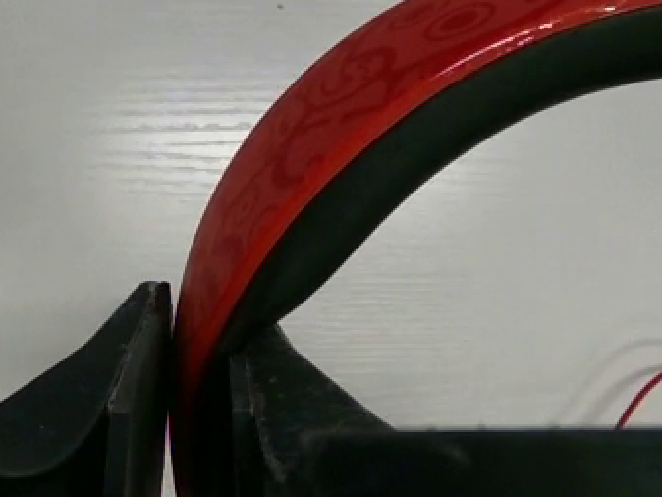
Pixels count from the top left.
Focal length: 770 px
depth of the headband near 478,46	3.9 in
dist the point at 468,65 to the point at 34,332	10.0 in
